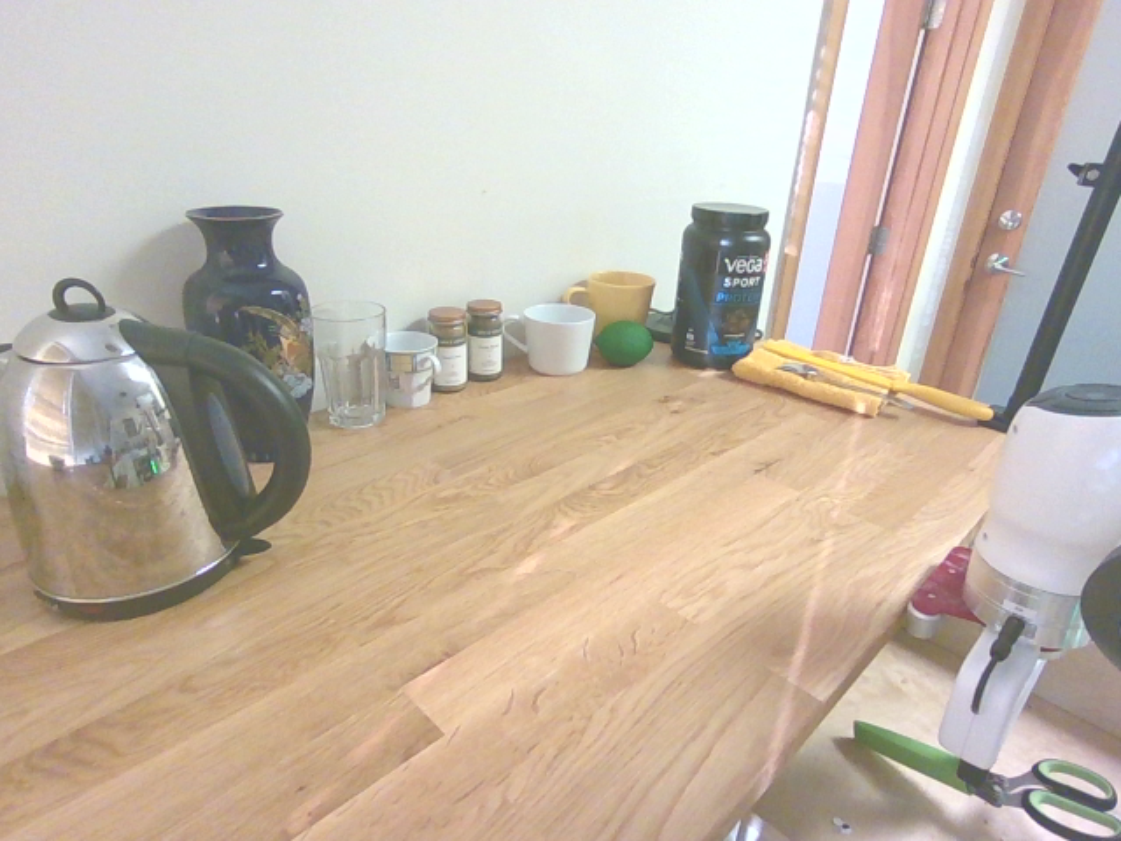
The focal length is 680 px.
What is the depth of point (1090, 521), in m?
0.42
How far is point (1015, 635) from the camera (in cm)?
46.4
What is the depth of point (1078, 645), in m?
0.46
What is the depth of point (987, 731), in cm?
45.3
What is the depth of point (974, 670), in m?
0.46
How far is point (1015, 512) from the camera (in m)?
0.45
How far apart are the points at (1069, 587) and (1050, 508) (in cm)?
5.9
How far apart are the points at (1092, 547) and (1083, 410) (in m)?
0.09
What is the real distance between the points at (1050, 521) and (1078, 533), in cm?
1.6
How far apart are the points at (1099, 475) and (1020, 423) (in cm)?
5.4
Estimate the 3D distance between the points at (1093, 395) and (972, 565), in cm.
14.4
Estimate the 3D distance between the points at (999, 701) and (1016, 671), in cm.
2.5
